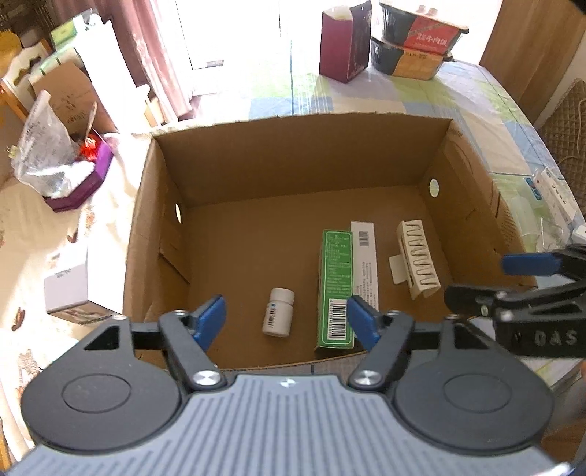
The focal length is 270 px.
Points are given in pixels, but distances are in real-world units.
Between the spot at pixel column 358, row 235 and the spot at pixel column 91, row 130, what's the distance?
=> ~97.6 centimeters
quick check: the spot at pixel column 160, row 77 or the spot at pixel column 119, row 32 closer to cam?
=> the spot at pixel column 119, row 32
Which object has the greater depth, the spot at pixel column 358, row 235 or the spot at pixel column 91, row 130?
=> the spot at pixel column 91, row 130
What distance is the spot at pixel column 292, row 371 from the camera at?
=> ~25.7 centimeters
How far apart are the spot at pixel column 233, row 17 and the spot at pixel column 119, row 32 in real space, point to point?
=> ~73.8 centimeters
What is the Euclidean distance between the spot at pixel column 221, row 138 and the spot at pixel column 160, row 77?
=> ~141.0 centimeters
